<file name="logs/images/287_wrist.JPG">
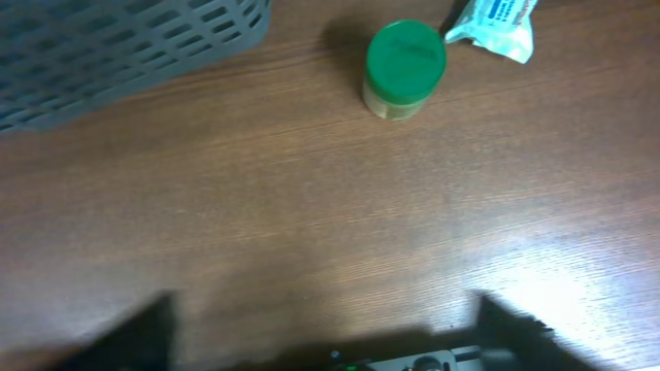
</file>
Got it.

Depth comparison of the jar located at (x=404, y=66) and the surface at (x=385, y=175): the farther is the surface at (x=385, y=175).
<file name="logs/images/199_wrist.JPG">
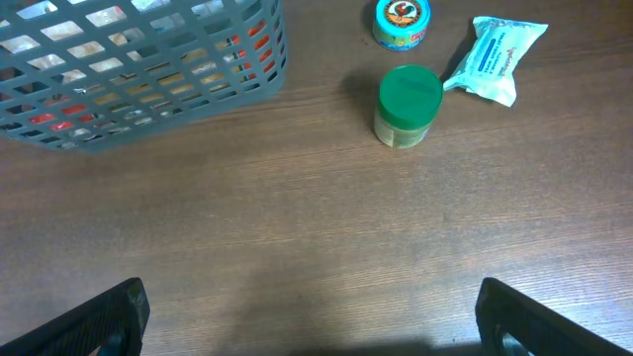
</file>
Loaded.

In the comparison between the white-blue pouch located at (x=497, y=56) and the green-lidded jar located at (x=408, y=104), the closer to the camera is the green-lidded jar.
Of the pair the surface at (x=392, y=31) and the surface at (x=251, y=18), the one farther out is the surface at (x=392, y=31).
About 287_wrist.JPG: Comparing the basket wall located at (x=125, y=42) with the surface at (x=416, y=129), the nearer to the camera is the basket wall located at (x=125, y=42).
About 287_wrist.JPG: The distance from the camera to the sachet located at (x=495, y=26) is 12.8 inches.
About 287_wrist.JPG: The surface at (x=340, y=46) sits 14.5 inches from the camera.
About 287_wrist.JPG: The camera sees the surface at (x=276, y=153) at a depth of 14.4 inches.
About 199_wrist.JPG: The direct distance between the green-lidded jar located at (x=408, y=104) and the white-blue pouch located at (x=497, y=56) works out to 6.1 inches.
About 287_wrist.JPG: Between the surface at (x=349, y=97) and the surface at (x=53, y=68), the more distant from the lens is the surface at (x=349, y=97).
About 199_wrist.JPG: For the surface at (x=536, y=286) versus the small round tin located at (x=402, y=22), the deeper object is the small round tin located at (x=402, y=22).
